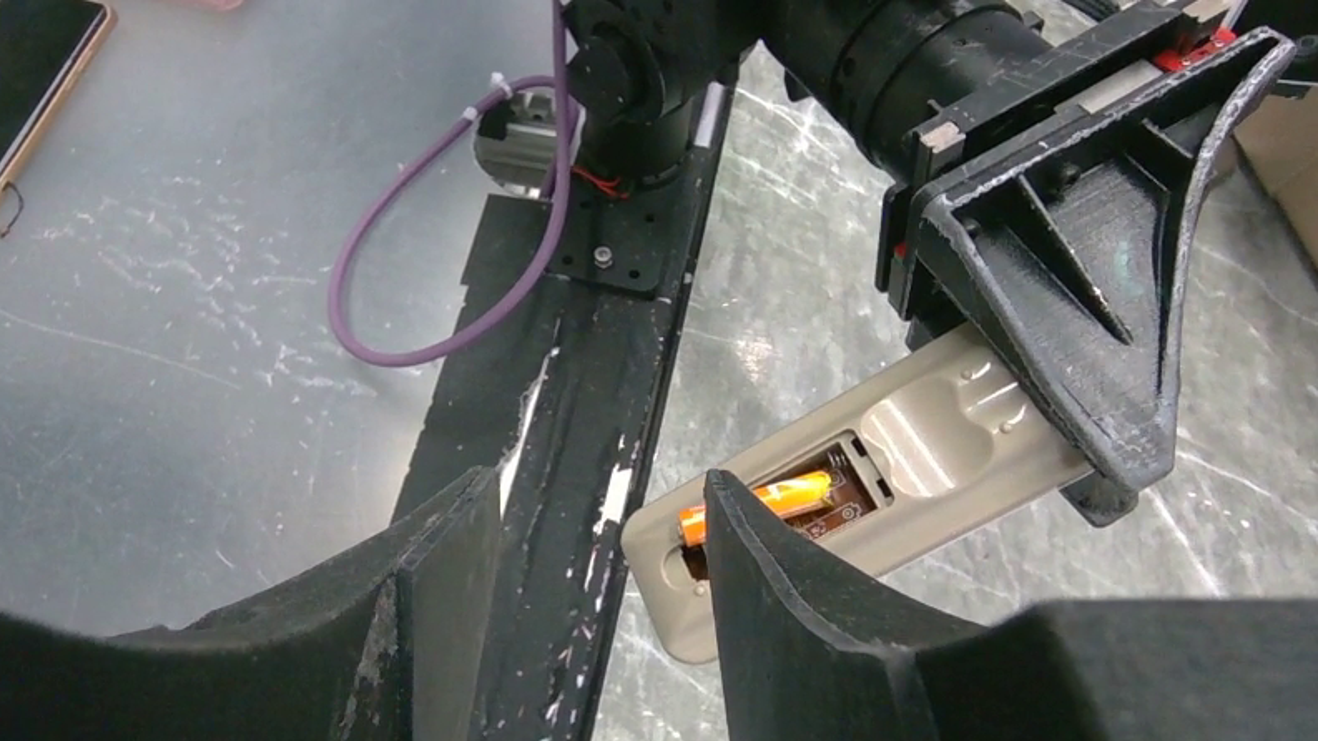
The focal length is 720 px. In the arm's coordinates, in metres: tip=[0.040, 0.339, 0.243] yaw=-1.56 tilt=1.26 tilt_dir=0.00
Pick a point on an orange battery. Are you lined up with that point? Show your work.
Orange battery: at (791, 497)
Where the gripper would land if lowered straight down: (605, 607)
Offset right in the image ~ 0.052 m
Offset up in the image ~ 0.009 m
Image right, in the arm's axes = (cos(yaw), sin(yaw)) = (cos(-1.56), sin(-1.56)) = (0.011, -1.000)
Image up, in the arm's axes = (-sin(yaw), cos(yaw)) = (1.000, 0.011)
Move = offset right * image right + offset up * image up = 0.052 * (0.011, -1.000) + 0.009 * (1.000, 0.011) = (0.010, -0.052) m
Target = tip + move = (0.040, 0.339) + (0.010, -0.052) = (0.050, 0.287) m
Length of the move = sqrt(0.010**2 + (-0.052)**2) = 0.053 m
Lined up (within 0.02 m)? 0.053 >= 0.02, so no
